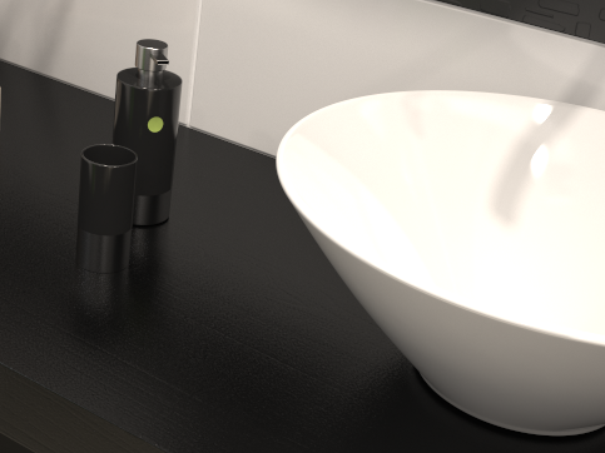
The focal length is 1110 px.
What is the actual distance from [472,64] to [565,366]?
63 centimetres

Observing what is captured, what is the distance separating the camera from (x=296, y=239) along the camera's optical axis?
1.40m

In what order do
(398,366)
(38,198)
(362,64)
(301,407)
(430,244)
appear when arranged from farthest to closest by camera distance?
(362,64), (38,198), (430,244), (398,366), (301,407)

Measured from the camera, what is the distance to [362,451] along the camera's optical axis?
1027 millimetres

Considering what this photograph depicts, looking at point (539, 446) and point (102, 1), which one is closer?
point (539, 446)

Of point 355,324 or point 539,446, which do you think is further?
point 355,324

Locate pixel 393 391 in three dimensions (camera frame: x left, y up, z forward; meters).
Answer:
(-0.09, -0.17, 1.12)

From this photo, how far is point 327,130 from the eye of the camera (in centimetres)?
119

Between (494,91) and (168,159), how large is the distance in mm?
422

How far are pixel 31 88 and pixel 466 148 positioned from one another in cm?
78

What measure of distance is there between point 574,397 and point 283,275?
1.48 ft

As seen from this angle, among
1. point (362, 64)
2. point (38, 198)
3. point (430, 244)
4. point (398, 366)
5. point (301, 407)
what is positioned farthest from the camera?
point (362, 64)

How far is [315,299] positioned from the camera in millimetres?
1268

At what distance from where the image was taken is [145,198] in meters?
1.35

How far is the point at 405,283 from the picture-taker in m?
0.88

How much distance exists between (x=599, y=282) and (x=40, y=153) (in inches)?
30.0

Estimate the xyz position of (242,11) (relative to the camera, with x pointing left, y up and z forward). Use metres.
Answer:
(0.09, 0.31, 1.58)

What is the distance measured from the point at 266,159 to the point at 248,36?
0.18 meters

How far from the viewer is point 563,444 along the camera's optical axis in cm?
108

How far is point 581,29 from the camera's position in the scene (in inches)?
53.2

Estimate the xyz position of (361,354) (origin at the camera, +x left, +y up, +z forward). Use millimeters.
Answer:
(-61, -135, 1178)

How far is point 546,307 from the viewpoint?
1.26 metres

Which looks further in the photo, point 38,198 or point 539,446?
point 38,198
